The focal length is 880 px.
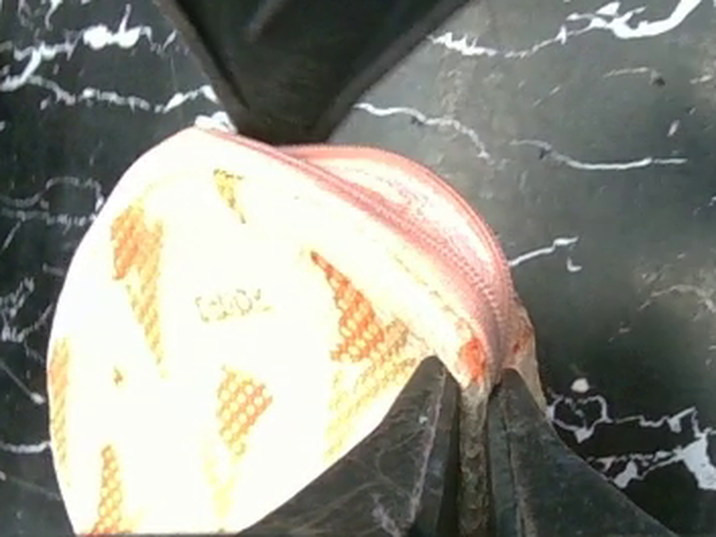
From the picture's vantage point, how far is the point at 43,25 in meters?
0.380

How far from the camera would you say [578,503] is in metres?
0.084

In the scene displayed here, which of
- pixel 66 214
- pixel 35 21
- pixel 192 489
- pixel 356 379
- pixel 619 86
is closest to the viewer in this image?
pixel 356 379

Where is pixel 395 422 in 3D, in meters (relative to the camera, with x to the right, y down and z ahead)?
(0.005, 0.020, 0.114)

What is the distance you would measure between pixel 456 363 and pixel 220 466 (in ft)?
0.289

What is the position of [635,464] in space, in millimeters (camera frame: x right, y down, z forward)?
(78, 55, 238)

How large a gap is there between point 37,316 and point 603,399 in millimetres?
223

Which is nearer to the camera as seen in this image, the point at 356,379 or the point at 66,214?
the point at 356,379

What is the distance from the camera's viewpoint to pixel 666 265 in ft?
0.791

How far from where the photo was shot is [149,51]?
349mm

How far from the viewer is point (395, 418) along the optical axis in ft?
0.378

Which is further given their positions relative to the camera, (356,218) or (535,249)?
(535,249)

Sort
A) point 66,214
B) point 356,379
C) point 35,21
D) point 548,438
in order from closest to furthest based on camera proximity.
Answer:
point 548,438, point 356,379, point 66,214, point 35,21

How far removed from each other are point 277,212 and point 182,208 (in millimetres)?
30

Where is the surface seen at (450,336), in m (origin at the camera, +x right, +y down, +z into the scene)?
(0.015, 0.011, 0.142)

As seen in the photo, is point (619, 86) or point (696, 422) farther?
point (619, 86)

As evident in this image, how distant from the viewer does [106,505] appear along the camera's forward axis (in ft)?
0.736

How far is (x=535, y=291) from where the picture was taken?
25.9 cm

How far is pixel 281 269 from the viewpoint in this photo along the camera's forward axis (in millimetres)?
184

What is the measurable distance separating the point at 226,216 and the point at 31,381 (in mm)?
200

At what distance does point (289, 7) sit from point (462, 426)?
2.87 inches

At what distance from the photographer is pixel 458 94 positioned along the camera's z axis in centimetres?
28.1
